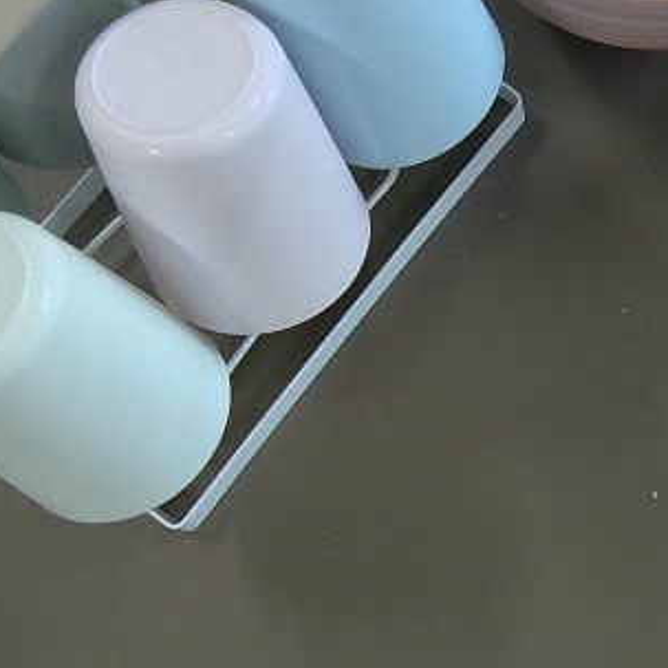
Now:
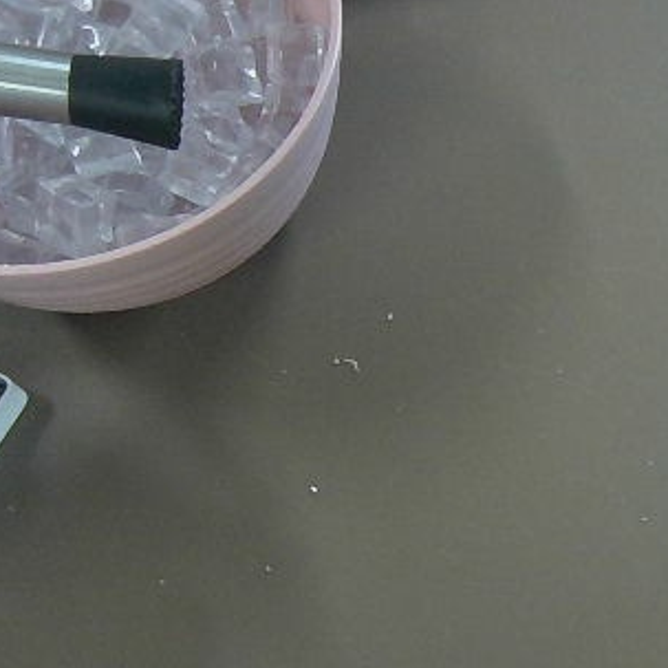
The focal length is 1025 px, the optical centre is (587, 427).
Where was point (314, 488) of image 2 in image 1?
out of view
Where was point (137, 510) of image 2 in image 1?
[608, 240]
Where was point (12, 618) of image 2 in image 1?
[490, 311]
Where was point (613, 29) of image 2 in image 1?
out of view
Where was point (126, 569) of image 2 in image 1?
[593, 292]
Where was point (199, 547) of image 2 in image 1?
[658, 287]
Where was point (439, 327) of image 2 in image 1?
out of view
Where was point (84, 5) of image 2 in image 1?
out of view
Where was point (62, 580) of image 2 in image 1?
[537, 288]
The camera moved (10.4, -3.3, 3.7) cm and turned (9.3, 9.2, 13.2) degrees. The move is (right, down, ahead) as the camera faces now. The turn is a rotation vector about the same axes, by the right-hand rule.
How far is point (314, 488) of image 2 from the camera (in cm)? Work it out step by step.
Same point in image 1: out of view, so can't triangulate
Estimated depth ≈ 40.5 cm
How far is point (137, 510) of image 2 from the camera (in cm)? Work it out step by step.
Same point in image 1: (608, 240)
Lens distortion: small
Corrected for the turn = (608, 240) rotated by (-9.3, -9.2, -13.2) degrees = (420, 425)
Shift in x = 420 - 137 = 283 px
Pixels from centre = 420 - 587 = -167 px
Depth = (focal length × move right - pixels from centre × move ahead) / shift = (1025 × 10.4 - (-167) × 3.7) / 283 = (10660 - (-617.9)) / 283 = 11277.9 / 283 = 39.9 cm
